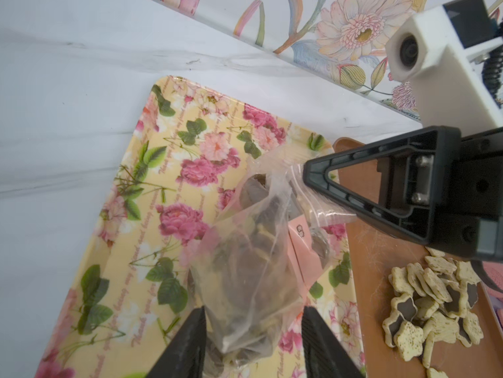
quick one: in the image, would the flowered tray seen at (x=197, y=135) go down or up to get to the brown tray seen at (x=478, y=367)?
down
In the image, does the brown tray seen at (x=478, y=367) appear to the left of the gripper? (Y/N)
N.
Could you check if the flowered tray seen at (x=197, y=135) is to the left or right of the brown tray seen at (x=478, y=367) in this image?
left
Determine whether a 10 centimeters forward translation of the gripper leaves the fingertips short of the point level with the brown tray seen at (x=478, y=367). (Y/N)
N.
